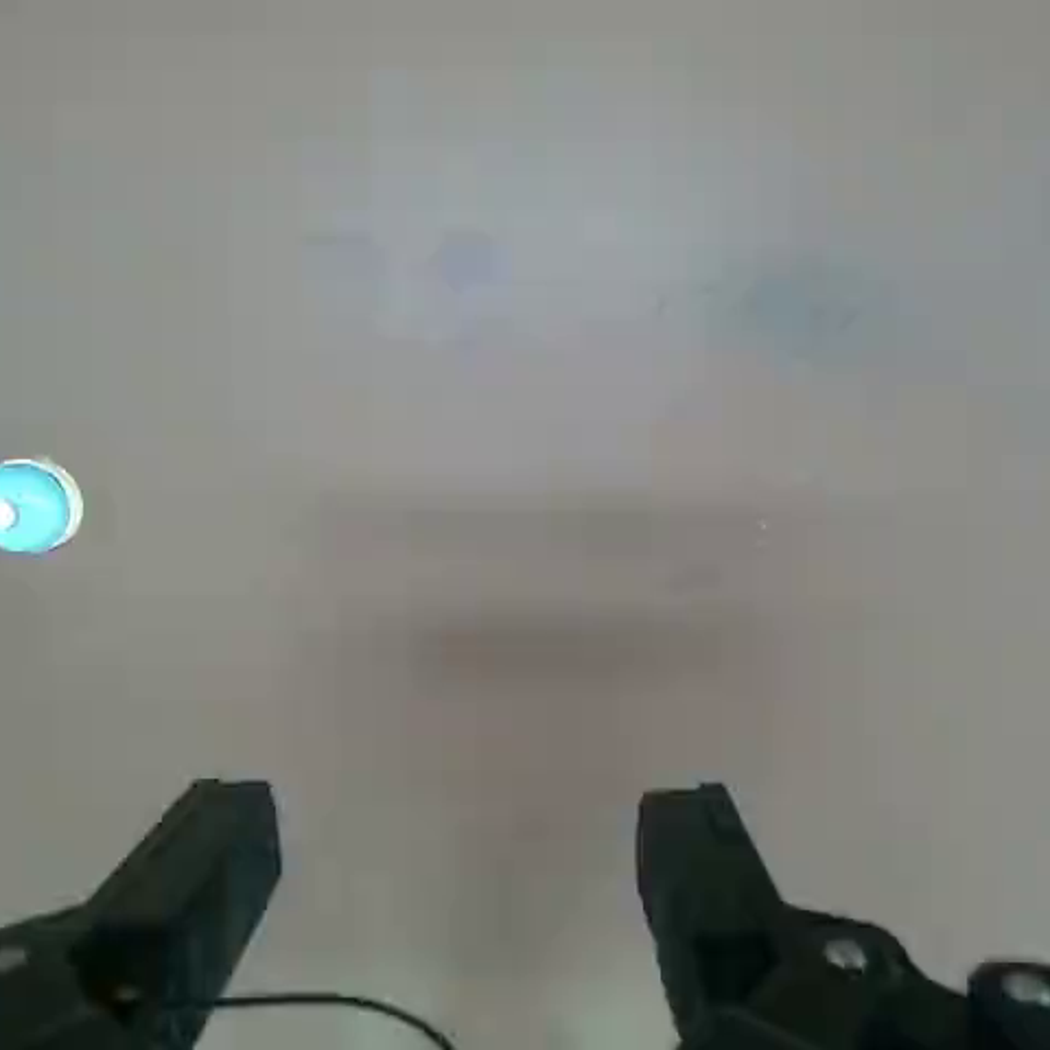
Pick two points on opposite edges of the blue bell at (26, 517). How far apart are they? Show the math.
Real size ≈ 6.0 cm
Edge pixels: (26, 460), (26, 552)
Size in pixels = 552 - 460 = 92 px
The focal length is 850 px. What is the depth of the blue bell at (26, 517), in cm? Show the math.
Distance = focal length * real size / size in pixels = 850 * 6.0 / 92 = 55.4 cm
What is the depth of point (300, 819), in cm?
62.2
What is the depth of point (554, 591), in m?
0.582
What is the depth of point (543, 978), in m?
0.653
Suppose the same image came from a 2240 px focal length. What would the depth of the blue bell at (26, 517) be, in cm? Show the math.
Distance = focal length * real size / size in pixels = 2240 * 6.0 / 92 = 146.1 cm
